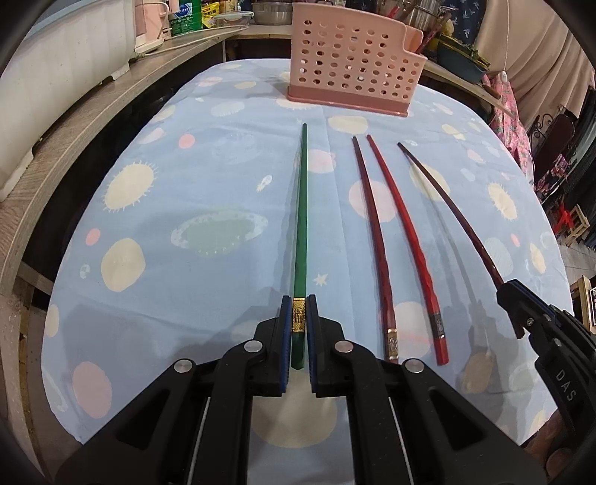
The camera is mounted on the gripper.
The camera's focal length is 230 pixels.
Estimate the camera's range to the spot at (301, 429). approximately 10.2 cm
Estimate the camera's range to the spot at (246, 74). approximately 32.7 cm
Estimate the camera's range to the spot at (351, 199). approximately 18.8 cm
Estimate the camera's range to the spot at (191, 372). approximately 6.0 cm
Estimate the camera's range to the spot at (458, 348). approximately 12.9 cm
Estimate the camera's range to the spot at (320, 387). approximately 6.4 cm
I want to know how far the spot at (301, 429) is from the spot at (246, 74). approximately 48.2 cm
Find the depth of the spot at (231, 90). approximately 28.4 cm
